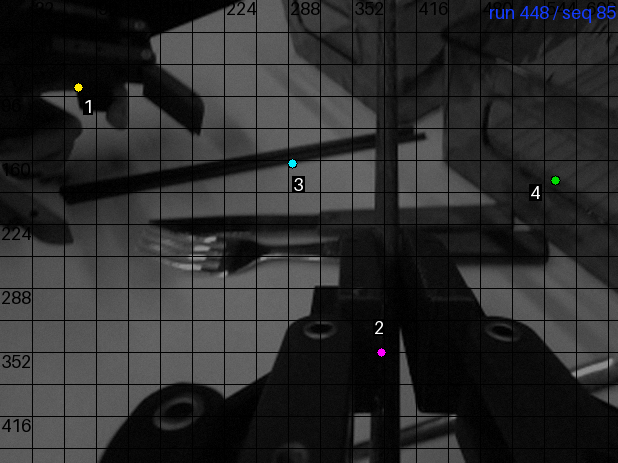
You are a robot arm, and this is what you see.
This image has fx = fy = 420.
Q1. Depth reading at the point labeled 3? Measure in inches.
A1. 10.6 inches

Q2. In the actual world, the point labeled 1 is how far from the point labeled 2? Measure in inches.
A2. 9.8 inches

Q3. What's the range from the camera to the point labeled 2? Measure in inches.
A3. 2.9 inches

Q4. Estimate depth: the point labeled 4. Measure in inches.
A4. 8.3 inches

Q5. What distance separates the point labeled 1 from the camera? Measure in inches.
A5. 9.8 inches

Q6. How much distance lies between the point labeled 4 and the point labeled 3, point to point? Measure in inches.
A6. 6.0 inches

